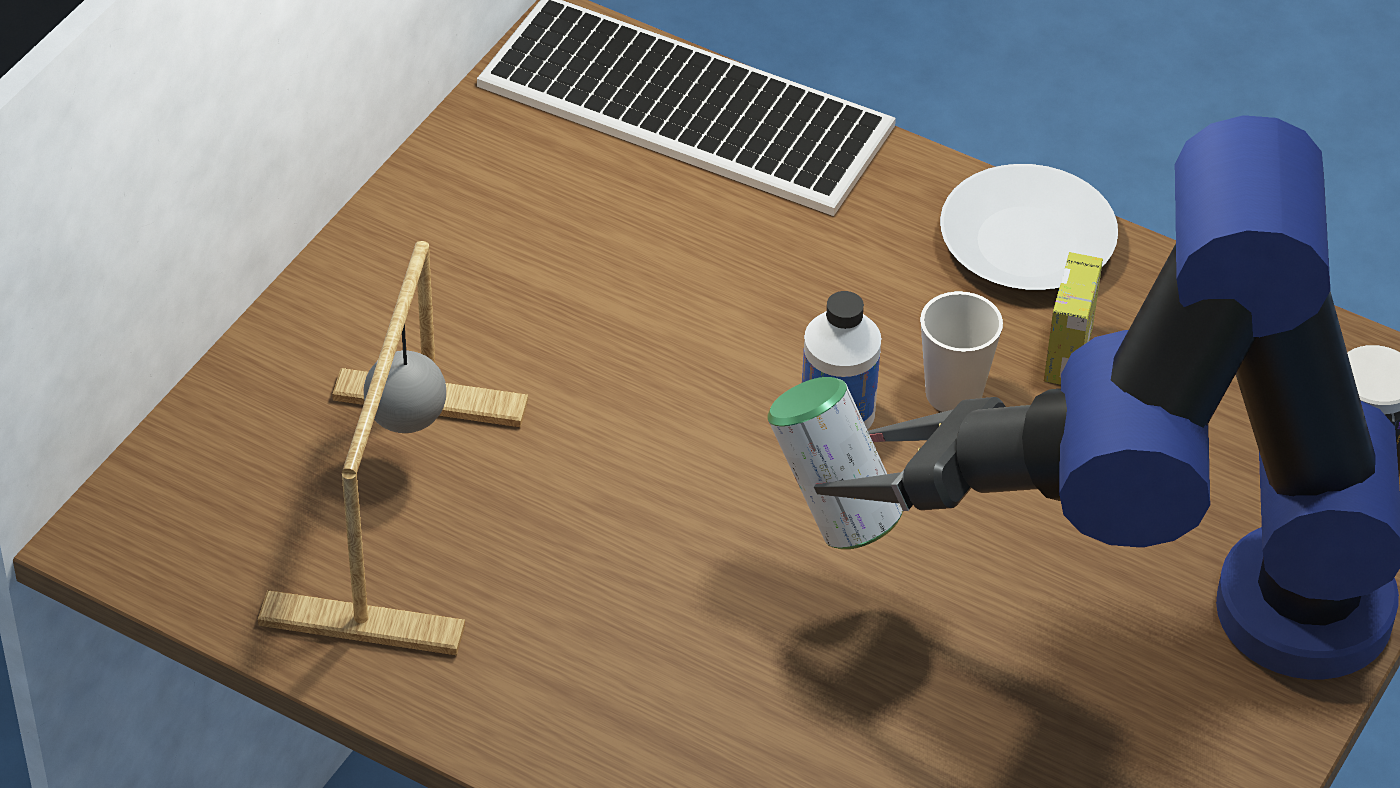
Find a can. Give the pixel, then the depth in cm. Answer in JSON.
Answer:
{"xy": [832, 454], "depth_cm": 269.7}

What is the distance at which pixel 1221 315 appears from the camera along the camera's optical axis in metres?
2.488

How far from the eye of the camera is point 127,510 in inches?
113.02

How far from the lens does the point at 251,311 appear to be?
3.023 metres

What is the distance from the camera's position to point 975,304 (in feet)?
9.623

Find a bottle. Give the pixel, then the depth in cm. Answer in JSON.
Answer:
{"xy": [845, 350], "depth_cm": 286.7}

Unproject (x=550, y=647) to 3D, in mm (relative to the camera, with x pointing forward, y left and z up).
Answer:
(2784, 118, -199)

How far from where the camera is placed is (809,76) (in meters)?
4.320

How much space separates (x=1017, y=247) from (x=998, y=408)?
0.483 metres

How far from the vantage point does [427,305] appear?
2862 mm

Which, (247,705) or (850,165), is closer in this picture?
(850,165)

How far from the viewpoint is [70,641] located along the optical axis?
2.979 m

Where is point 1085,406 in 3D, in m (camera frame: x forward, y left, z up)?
(2.531, -0.276, -0.009)

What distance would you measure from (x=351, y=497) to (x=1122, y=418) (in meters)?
0.589

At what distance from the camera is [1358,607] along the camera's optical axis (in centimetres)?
278.2

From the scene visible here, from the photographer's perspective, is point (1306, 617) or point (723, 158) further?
point (723, 158)

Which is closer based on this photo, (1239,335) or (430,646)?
(1239,335)

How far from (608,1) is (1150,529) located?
78.81 inches

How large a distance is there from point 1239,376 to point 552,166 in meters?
0.785
